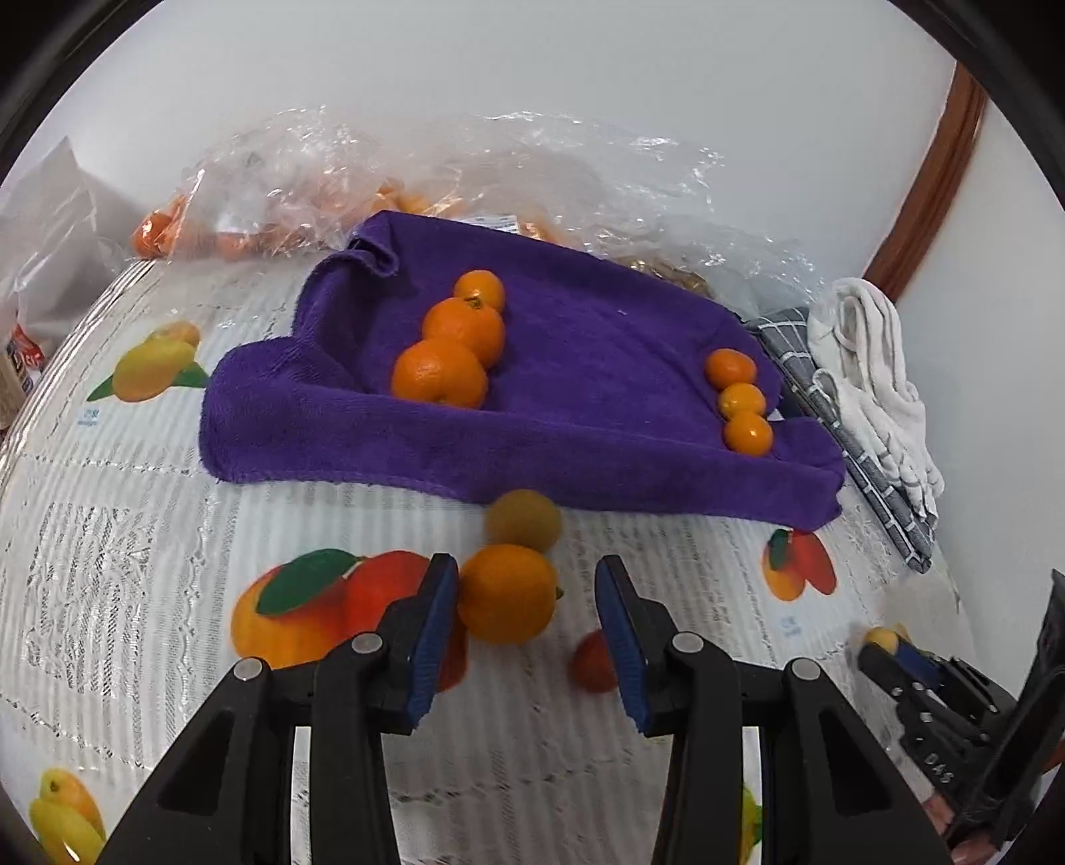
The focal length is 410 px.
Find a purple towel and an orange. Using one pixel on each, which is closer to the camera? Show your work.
Purple towel: pixel (600, 410), depth ~ 22.5 cm
Orange: pixel (434, 370), depth ~ 15.5 cm
Depths: 15.5 < 22.5
Answer: orange
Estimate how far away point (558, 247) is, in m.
0.290
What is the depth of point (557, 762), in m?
0.110
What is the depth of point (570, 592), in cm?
15.6
